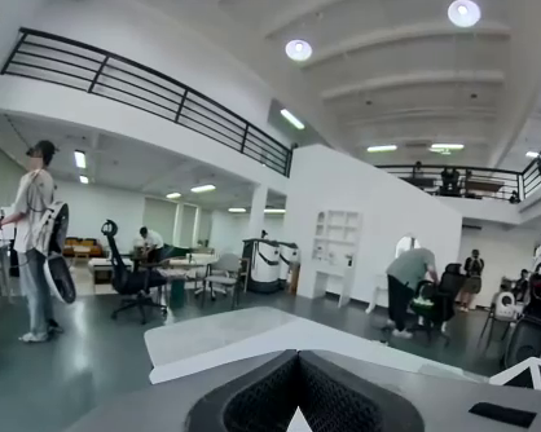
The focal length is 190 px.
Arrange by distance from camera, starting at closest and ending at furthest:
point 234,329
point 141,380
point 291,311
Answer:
1. point 234,329
2. point 141,380
3. point 291,311

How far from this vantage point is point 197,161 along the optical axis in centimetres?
327.0

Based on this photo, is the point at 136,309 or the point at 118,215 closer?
the point at 136,309

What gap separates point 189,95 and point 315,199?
3171 mm

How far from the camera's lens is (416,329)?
205.3 centimetres

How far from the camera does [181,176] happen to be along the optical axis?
186.50 inches

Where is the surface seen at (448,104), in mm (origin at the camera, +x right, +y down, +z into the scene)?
(4855, -3508, 4089)

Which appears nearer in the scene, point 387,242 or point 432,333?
point 432,333

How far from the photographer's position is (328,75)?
196.63 inches

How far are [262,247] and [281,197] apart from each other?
1945 mm

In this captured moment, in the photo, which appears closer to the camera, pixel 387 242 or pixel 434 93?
pixel 387 242

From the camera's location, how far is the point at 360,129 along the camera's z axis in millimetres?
6694

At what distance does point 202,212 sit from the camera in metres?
7.895

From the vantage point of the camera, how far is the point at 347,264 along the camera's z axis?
350.7 cm

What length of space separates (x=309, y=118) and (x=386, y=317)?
547.7cm

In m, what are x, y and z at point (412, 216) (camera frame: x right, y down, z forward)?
(2.486, -0.078, 2.983)

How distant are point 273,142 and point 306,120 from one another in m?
1.293

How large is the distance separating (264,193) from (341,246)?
6.494ft

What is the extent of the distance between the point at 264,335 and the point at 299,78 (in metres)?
6.283

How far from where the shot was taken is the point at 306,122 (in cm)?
552.4

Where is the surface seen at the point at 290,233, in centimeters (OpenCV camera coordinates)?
(46.2, 39.8, 451.3)

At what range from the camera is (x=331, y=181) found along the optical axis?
4106 mm

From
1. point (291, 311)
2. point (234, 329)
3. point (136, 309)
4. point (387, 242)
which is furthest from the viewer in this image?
point (387, 242)
